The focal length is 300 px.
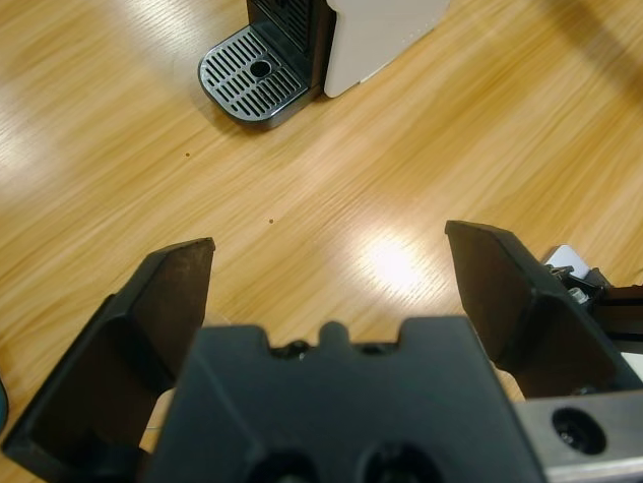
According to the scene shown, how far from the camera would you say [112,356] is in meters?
0.071

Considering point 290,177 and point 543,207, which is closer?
point 290,177

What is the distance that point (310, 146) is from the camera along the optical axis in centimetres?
30.4

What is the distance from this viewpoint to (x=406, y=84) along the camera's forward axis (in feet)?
1.097

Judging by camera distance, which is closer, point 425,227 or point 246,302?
point 246,302

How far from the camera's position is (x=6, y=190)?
0.845 feet

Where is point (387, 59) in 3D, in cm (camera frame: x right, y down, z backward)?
(7.0, -19.1, -32.8)

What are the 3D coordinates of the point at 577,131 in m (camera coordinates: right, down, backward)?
(0.301, -0.129, -0.353)

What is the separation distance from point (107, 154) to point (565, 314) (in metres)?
0.337

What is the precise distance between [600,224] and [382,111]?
0.276 meters

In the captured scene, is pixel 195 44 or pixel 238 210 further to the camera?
pixel 195 44

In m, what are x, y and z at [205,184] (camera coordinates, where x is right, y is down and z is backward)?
(-0.106, -0.052, -0.282)

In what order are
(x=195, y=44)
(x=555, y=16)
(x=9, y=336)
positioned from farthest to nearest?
(x=555, y=16) > (x=195, y=44) > (x=9, y=336)

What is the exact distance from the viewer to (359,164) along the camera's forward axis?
30.7cm

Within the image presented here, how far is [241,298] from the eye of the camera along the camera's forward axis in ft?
0.870

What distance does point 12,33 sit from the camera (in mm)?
288

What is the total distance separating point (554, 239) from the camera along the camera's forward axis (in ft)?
1.045

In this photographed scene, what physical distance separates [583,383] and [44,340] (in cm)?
33.5

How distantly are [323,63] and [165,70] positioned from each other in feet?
0.507

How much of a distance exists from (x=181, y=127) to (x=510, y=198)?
1.114 ft

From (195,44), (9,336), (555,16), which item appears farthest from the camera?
(555,16)

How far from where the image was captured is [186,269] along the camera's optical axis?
0.100m

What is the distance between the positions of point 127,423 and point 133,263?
0.720 feet
